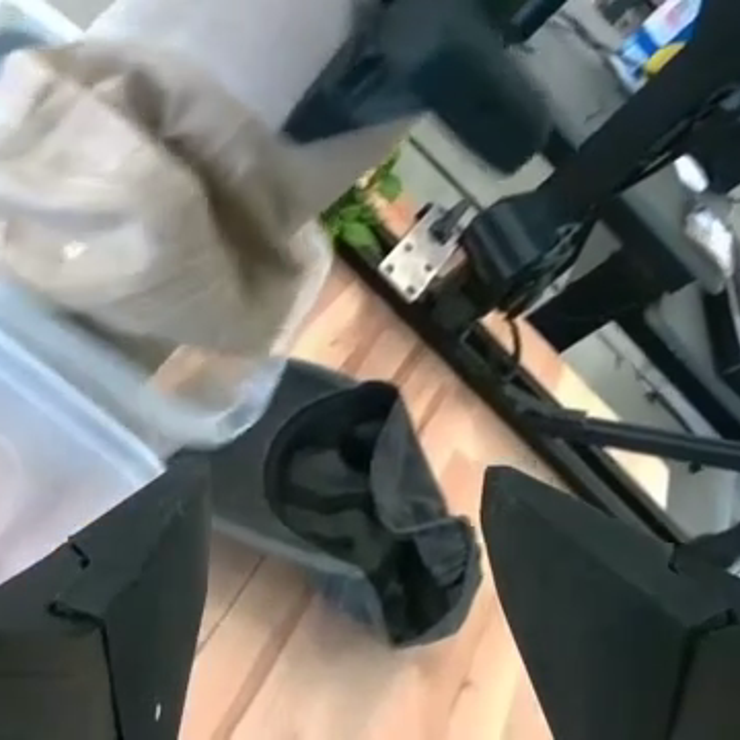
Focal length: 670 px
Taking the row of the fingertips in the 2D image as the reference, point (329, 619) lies below it.
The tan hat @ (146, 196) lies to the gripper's left.
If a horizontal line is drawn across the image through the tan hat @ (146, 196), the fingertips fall below it.
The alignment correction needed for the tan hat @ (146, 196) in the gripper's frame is 7.8 cm left and 2.9 cm up.
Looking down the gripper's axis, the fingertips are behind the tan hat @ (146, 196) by 21.4 cm.
